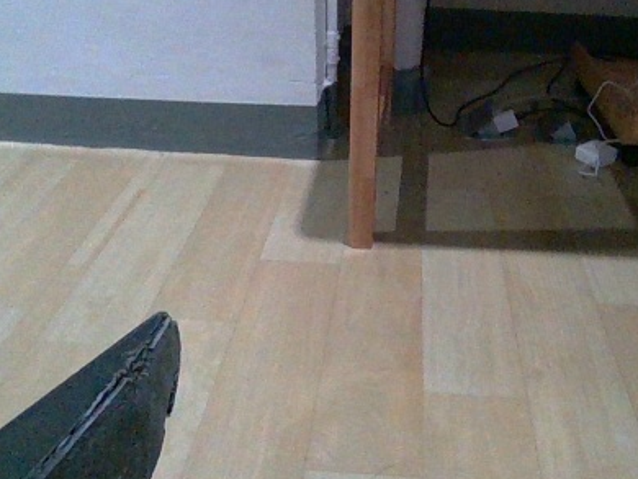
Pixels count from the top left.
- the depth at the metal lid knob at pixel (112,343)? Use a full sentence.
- I don't see the metal lid knob anywhere in the frame.
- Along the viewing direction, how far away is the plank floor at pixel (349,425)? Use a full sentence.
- The camera sees the plank floor at pixel (349,425) at a depth of 29.1 inches.
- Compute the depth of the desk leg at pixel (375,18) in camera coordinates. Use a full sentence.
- The image puts the desk leg at pixel (375,18) at a depth of 31.5 inches.
